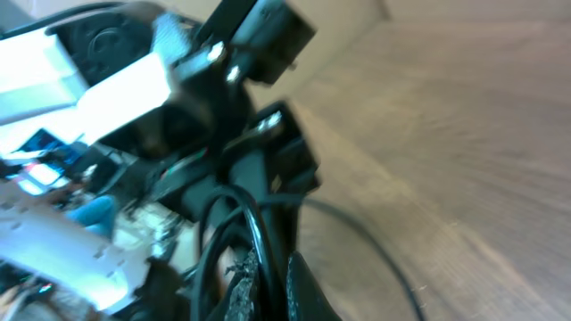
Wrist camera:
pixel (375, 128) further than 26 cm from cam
Yes.
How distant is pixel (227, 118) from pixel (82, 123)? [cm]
7.2
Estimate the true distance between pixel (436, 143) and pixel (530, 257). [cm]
20.6
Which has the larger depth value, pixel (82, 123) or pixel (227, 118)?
pixel (227, 118)
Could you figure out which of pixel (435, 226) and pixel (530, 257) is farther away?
pixel (435, 226)
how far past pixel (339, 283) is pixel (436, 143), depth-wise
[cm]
5.9
